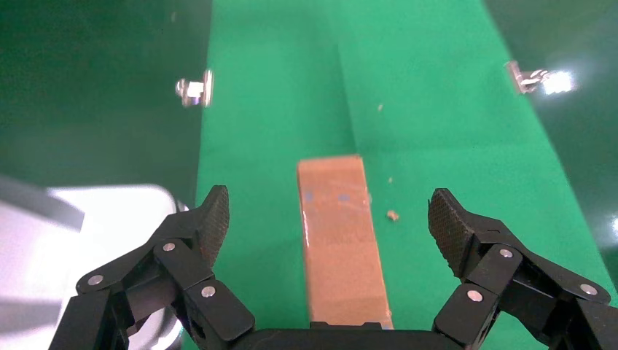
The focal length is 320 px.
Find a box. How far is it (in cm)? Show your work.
Location: (339, 233)
Opposite edges: (303, 248), (376, 241)
Apparent span = √((376 − 303)² + (248 − 241)²) = 73 px
True span ≈ 5.1 cm
Depth = focal length × true span ÷ apparent span = 320 × 5.1 ÷ 73 = 22.4 cm
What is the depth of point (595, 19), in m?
0.608
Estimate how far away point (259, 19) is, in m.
0.666
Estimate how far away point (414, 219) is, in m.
0.463
